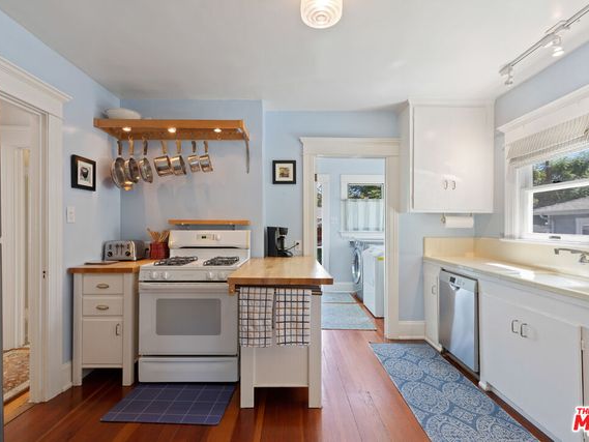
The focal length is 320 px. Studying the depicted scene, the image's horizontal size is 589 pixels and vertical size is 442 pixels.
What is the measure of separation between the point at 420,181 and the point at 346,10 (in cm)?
177

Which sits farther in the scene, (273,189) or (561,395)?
(273,189)

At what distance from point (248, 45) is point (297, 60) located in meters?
0.38

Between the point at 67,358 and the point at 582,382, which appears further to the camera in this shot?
the point at 67,358

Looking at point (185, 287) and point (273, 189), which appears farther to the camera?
point (273, 189)

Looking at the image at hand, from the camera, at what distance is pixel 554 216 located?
2.48 m

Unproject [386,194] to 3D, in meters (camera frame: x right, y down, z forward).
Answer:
(0.98, -0.29, 3.36)

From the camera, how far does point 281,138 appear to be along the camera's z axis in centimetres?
330

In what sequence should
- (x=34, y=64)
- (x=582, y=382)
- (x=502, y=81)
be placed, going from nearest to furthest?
(x=582, y=382), (x=34, y=64), (x=502, y=81)

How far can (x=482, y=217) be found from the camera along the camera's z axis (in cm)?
319

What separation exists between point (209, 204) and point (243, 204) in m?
0.33

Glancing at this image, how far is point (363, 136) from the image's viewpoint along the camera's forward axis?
3.33m

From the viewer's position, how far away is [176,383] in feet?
7.51

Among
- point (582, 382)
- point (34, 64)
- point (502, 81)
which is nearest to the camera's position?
point (582, 382)

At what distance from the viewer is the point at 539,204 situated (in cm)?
263

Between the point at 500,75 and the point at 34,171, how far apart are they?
334cm

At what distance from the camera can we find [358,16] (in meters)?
1.79

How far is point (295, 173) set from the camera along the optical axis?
3.28 meters

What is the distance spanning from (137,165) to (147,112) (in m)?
0.60

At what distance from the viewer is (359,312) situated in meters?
4.23

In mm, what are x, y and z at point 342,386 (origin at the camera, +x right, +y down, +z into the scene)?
(346, 1206, 2299)

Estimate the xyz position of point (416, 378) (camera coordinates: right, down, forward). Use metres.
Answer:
(0.93, 1.20, 2.42)

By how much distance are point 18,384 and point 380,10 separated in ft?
11.4
